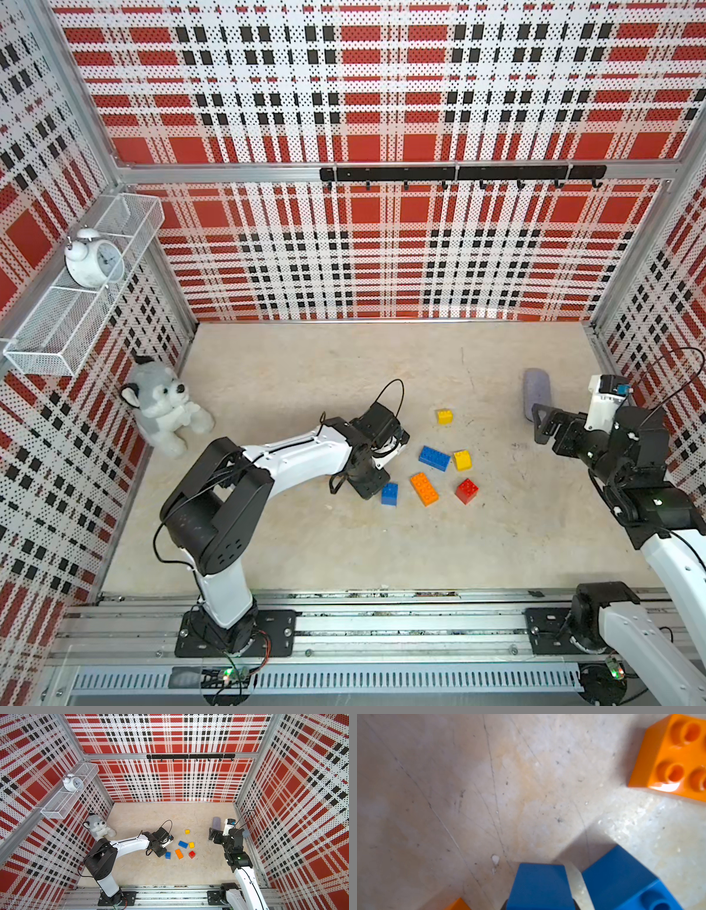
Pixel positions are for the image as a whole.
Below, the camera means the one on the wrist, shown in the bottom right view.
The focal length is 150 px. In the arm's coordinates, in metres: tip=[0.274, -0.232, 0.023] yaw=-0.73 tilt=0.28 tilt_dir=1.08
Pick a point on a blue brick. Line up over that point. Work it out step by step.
Blue brick: pixel (540, 904)
Spot straight below the gripper: (539, 906)
Offset right in the image ≈ 0.003 m
Offset up in the image ≈ 0.020 m
Image right, in the arm's axes = (cos(yaw), sin(yaw)) = (cos(-0.73), sin(-0.73)) = (0.745, -0.667)
Image up, in the arm's axes = (-sin(yaw), cos(yaw)) = (0.667, 0.745)
Move = offset right · image right + offset up · image up = 0.003 · (0.745, -0.667) + 0.020 · (0.667, 0.745) = (0.016, 0.013) m
New position = tip + move = (0.274, -0.232) + (0.016, 0.013) = (0.290, -0.219) m
Distance to move = √(0.016² + 0.013²) = 0.021 m
Lined up before the move (within 0.02 m)? 0.021 ≥ 0.02, so no
